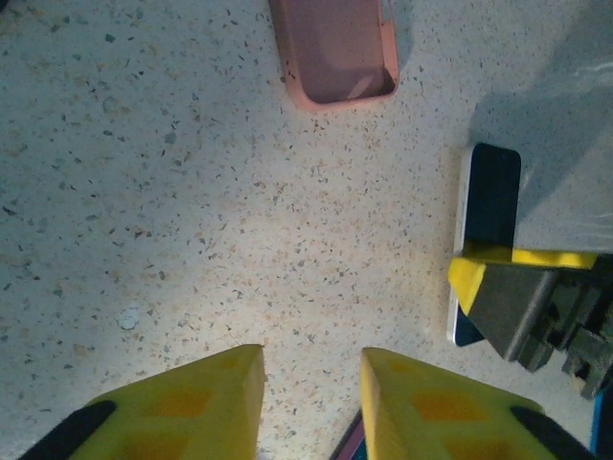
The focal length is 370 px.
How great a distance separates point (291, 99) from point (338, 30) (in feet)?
0.16

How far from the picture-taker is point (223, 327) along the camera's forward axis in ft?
0.55

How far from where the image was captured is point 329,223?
20.0 centimetres

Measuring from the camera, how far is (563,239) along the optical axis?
0.41 m

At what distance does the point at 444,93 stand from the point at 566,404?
0.43 meters

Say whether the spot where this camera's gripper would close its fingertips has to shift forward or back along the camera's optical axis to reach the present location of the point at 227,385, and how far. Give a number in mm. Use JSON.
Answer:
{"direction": "back", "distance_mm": 24}

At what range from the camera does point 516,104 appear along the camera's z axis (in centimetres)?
32.4

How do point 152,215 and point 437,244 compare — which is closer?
point 152,215

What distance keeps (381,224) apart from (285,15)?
12.3 cm

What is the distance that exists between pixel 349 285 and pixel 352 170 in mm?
65

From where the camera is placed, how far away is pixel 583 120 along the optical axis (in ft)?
1.41

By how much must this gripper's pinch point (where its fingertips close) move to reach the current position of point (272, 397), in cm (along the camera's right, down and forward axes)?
(-1.8, 4.9, 9.2)

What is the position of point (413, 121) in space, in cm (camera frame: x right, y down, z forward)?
(6.8, -6.9, 23.8)

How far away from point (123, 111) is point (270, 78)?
6.8 cm

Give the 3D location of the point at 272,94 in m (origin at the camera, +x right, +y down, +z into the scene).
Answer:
(-0.016, -0.063, 0.174)

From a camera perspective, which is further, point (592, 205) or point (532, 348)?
point (592, 205)

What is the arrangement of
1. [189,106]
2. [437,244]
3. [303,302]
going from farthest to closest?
[437,244] > [303,302] > [189,106]

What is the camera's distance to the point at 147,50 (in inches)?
5.48

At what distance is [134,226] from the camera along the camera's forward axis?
0.14 m

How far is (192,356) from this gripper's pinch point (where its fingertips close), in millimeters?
84

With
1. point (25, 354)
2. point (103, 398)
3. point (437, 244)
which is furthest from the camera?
point (437, 244)

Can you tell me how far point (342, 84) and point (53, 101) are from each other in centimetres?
13.1

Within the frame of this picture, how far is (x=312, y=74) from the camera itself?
0.602 ft

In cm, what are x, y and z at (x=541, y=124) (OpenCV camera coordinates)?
(22.8, -10.2, 35.8)

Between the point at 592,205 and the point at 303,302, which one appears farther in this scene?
the point at 592,205

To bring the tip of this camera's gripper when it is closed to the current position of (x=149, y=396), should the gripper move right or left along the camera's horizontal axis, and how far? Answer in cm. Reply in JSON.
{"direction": "left", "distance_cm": 2.9}

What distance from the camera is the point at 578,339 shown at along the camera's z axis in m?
0.19
